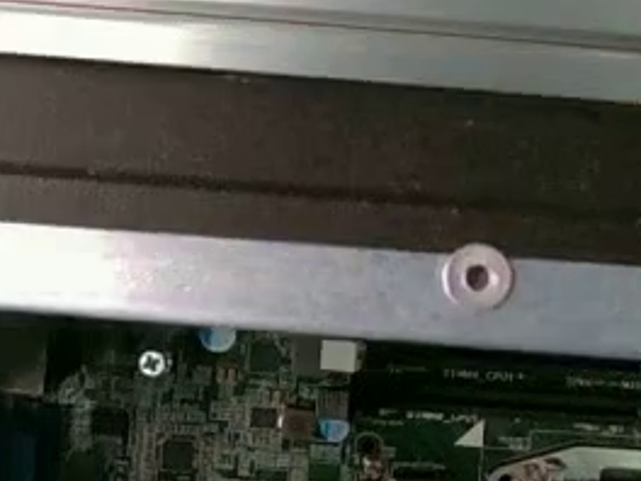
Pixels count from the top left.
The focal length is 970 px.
In camera coordinates, pixel column 494, row 300 has a depth of 3 inches.
Seen from the camera, pixel column 338, row 91 lies at a depth of 3 inches.
The vector from pixel column 494, row 300 to pixel column 413, row 402 has a length of 6 inches.
Pixel column 433, row 59 sits 10 inches from the camera.
The distance from the camera to pixel column 413, row 402 is 9 inches.
Measured in 3D, the distance from pixel column 501, row 368 to pixel column 338, row 91 is 6 inches.
The difference in camera distance, pixel column 501, row 368 minus pixel column 632, row 309, is 6 inches.
The 3D distance between pixel column 632, row 309 and pixel column 433, row 59 comes to 8 inches.
